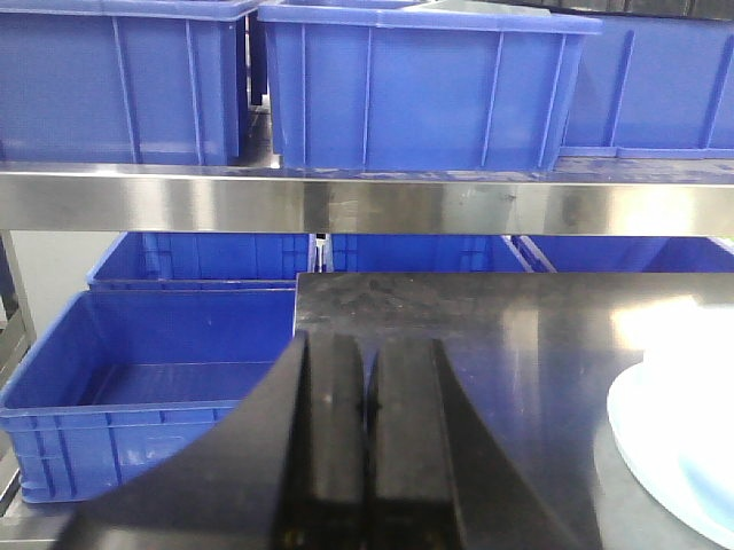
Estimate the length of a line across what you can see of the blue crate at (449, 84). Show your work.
Real size ~ 32.5 cm
Edge pixels: (271, 84), (574, 84)
Size in the image = 574 - 271 = 303 px
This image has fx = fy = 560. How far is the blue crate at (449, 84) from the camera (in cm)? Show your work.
Depth = focal length * real size / size in the image = 560 * 32.5 / 303 = 60.1 cm
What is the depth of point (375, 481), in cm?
7.6
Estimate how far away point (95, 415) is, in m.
0.76
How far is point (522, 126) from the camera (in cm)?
63.0
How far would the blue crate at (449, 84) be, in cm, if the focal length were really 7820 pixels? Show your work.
Depth = focal length * real size / size in the image = 7820 * 32.5 / 303 = 838.8 cm
